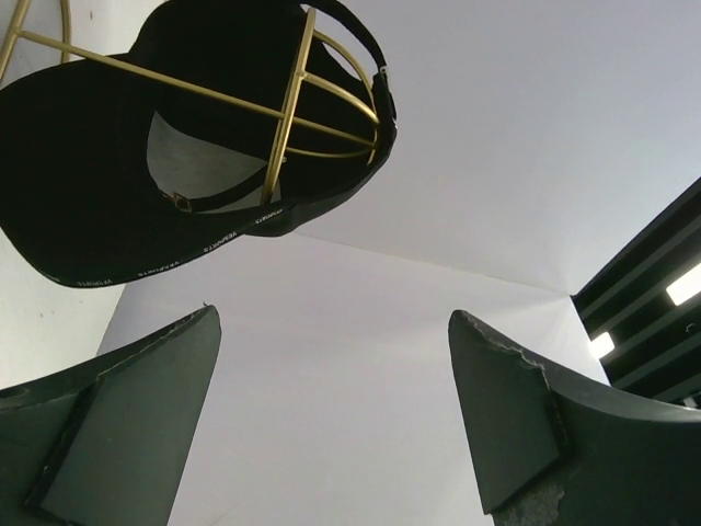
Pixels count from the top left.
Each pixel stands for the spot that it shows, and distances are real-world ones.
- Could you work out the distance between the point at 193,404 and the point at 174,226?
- 5.6 inches
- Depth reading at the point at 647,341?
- 79.1 inches
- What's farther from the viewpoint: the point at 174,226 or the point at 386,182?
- The point at 386,182
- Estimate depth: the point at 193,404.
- 5.0 inches
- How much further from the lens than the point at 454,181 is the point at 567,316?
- 7.4 inches
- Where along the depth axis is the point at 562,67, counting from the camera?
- 25.9 inches
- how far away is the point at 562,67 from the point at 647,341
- 72.8 inches
